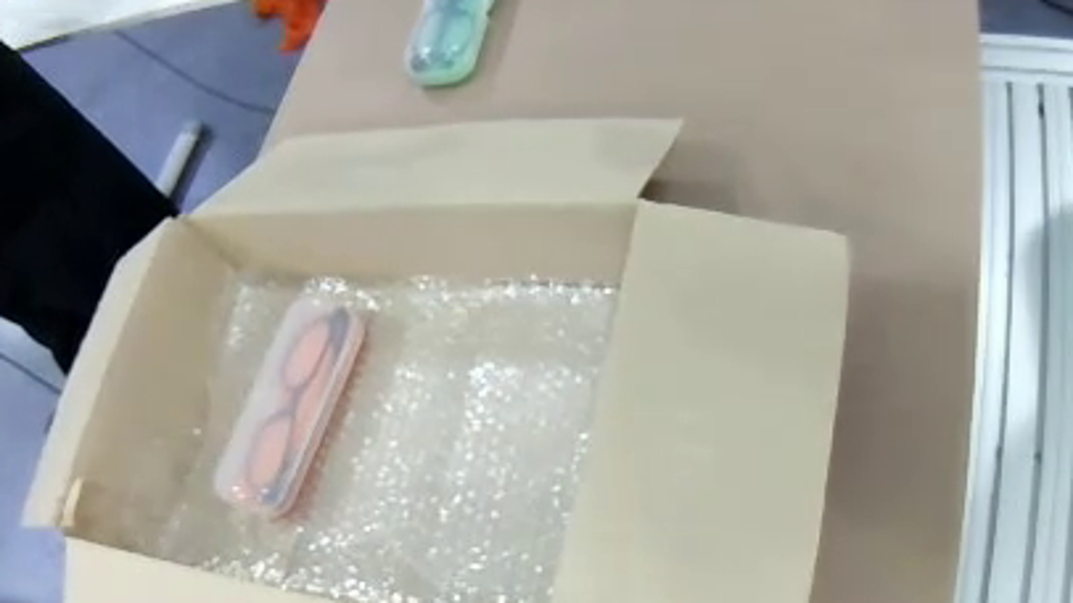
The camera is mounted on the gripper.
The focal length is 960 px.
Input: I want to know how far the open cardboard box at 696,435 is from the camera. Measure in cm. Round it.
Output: 47
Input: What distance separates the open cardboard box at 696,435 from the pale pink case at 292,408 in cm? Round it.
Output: 31
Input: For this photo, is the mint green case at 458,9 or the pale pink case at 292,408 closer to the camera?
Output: pale pink case
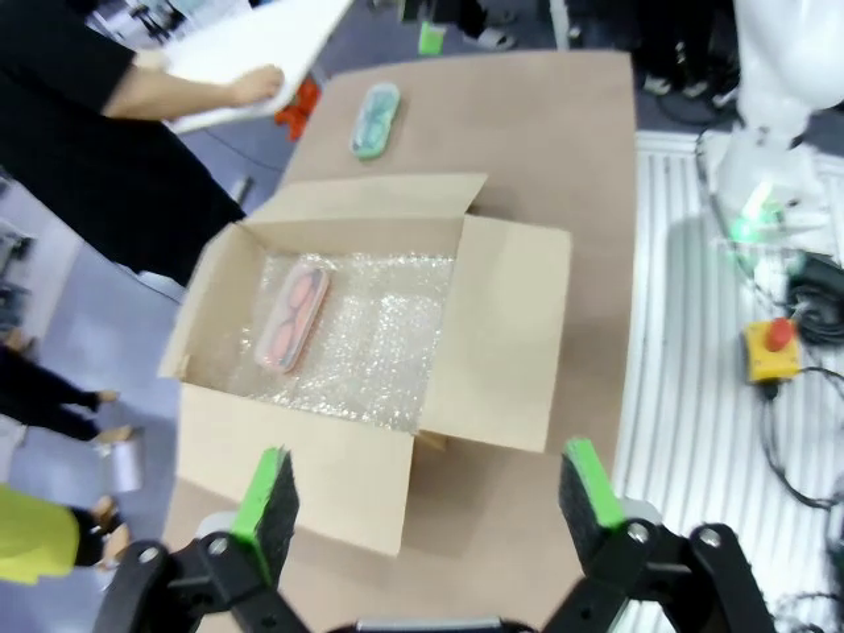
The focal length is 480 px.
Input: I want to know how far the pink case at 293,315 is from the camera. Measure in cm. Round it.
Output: 65
